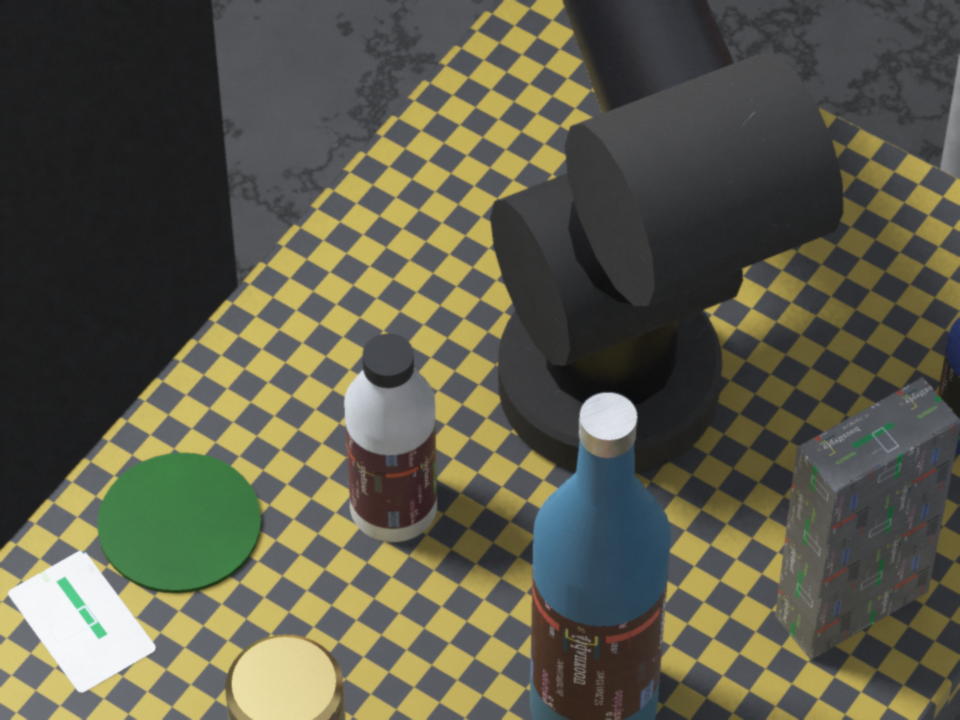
depth from camera for the card at pixel x=81, y=621
2.17 m

Of point x=79, y=187 and the bottle at pixel x=391, y=443, which lies nearer to the camera?
the bottle at pixel x=391, y=443

Tell me how far into the scene the coaster at pixel x=179, y=522 sits, measured from the camera.
2.21 m

Quick check: how far is the bottle at pixel x=391, y=443 from the coaster at pixel x=179, y=522?
0.17 m

